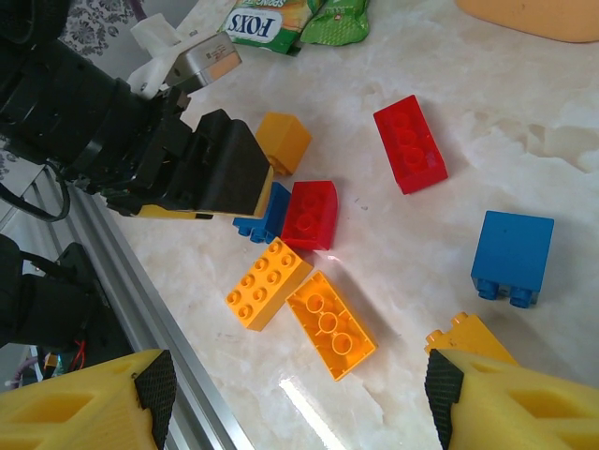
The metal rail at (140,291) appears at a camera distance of 37.0 centimeters.
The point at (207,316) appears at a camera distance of 30.6 centimeters.
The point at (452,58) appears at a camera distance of 28.4 centimeters.
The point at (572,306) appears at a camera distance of 19.1 centimeters.
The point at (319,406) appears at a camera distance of 23.5 centimeters.
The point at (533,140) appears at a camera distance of 23.2 centimeters.
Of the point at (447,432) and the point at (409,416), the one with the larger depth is the point at (409,416).
